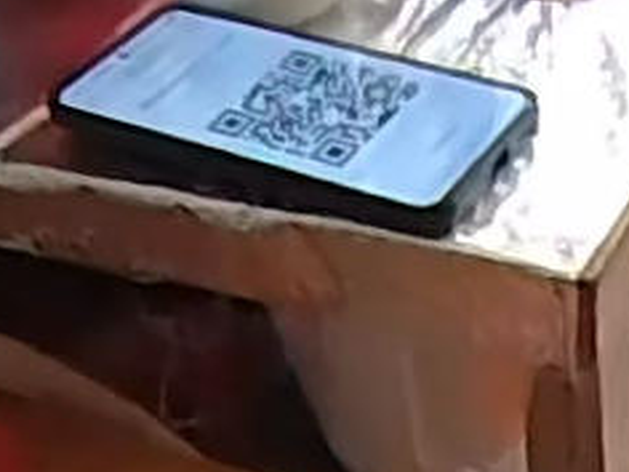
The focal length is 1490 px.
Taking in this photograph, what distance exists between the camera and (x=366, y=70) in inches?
21.14

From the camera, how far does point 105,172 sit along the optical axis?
53.2cm

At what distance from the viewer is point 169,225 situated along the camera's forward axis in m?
0.526

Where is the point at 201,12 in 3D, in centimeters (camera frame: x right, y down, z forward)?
(-4.3, -8.6, 58.9)

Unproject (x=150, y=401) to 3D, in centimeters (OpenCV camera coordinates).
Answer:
(-9.6, 9.8, 89.4)

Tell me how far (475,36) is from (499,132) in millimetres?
84

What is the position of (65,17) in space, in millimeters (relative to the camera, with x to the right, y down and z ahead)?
(-107, -94, 668)

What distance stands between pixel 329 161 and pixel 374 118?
27 millimetres

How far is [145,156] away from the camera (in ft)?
1.717

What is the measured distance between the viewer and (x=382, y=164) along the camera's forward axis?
489 millimetres

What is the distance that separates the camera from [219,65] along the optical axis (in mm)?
555

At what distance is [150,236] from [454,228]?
11.7 cm

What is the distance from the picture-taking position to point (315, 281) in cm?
50.0

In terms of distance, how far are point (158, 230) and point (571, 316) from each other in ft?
0.504

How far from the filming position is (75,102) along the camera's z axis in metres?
0.544

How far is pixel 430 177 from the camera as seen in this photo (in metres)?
0.482
